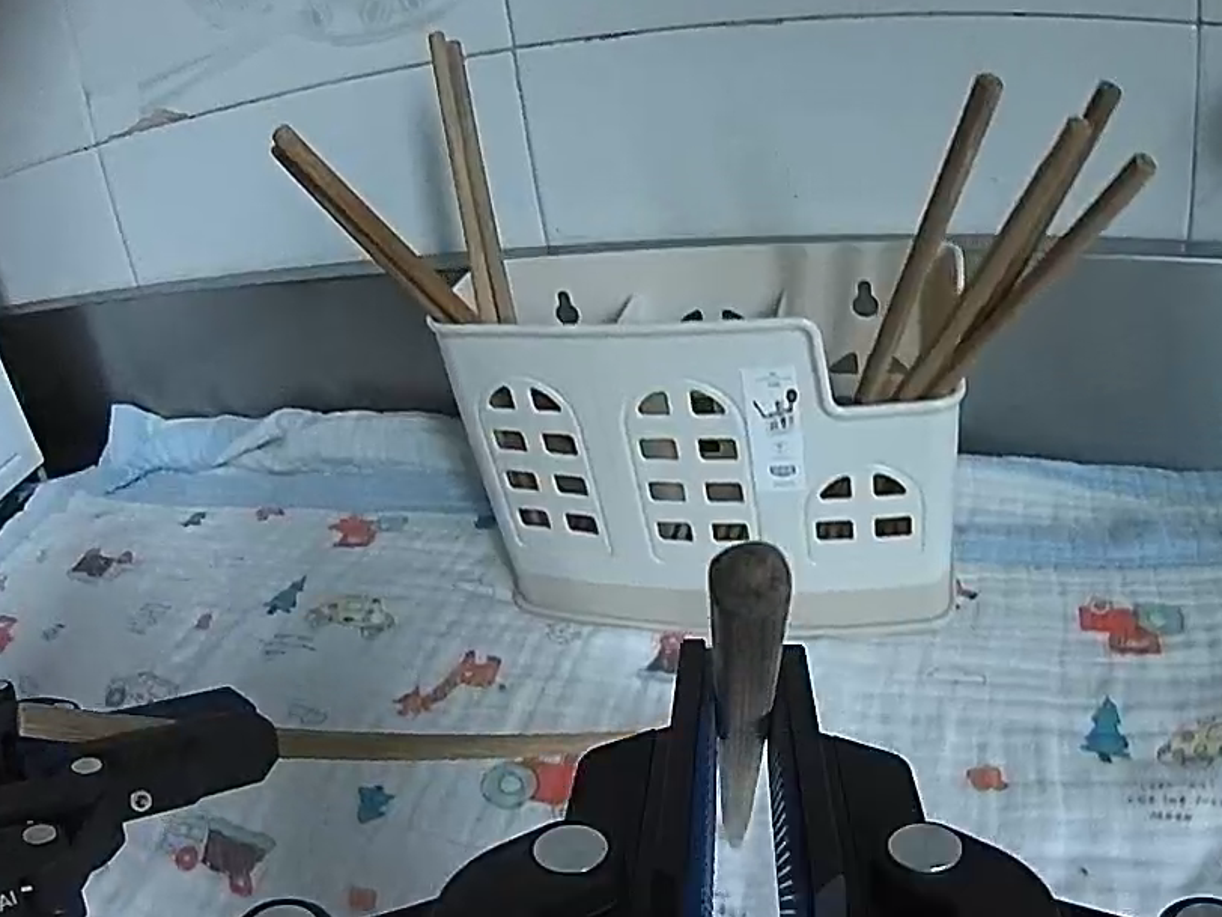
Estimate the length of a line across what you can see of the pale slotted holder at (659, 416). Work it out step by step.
Real size ≈ 18.7 cm
Edges: (474, 453), (956, 431)
Size in the image = √((956 − 474)² + (453 − 431)²) = 483 px
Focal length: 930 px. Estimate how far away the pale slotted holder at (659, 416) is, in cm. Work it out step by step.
Distance = focal length × real size ÷ size in the image = 930 × 18.7 ÷ 483 = 36.0 cm
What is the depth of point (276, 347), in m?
0.523
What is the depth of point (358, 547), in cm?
45.3
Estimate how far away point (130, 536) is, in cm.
48.0
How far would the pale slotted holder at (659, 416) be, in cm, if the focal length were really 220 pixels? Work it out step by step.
Distance = focal length × real size ÷ size in the image = 220 × 18.7 ÷ 483 = 8.5 cm
